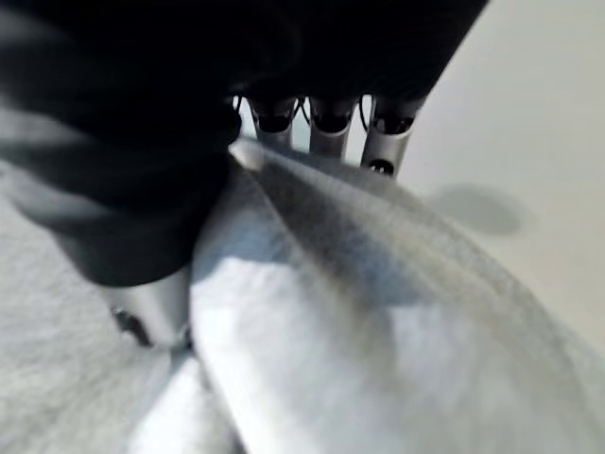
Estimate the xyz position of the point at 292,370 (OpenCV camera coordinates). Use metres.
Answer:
(0.001, 0.031, 0.072)

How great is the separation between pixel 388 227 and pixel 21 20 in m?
0.102

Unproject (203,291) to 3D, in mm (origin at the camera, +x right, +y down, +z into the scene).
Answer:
(-25, 15, 87)

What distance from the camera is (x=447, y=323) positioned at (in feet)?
0.292

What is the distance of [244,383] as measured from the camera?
0.073m

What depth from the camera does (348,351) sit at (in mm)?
77

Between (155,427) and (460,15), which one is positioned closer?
(460,15)

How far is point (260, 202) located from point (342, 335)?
4.5cm

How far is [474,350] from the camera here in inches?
3.41

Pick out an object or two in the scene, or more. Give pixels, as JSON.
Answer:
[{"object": "cloth", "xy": [379, 313]}]

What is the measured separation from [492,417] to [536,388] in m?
0.028

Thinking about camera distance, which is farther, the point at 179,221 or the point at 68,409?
the point at 68,409

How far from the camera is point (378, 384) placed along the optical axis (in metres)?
0.075

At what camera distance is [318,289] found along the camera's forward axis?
84 mm

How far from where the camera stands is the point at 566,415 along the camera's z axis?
103 millimetres

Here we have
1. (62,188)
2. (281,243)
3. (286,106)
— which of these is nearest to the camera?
(62,188)

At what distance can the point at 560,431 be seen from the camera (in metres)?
0.098

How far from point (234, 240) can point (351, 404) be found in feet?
0.167
